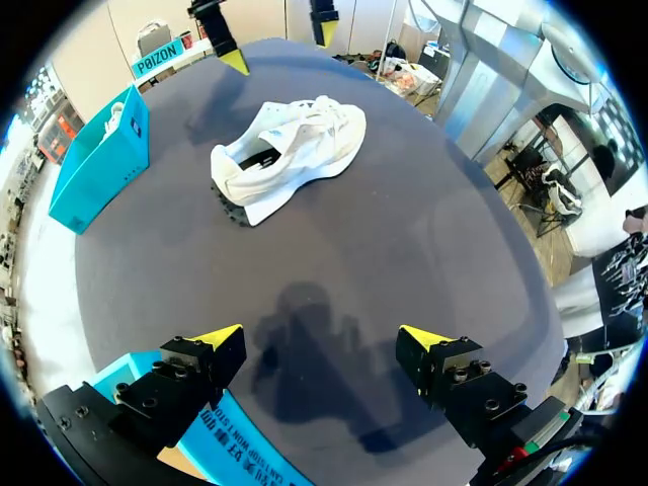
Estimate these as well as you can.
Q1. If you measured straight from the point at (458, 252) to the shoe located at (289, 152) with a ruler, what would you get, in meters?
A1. 0.304 m

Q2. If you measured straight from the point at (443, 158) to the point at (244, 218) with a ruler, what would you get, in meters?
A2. 0.410 m

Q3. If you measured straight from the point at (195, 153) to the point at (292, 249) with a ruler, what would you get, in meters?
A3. 0.300 m

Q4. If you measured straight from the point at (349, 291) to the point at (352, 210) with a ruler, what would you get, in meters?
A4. 0.123 m

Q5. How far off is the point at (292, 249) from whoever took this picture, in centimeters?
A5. 29.7 cm

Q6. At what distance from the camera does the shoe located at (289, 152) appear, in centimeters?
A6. 24.7 cm

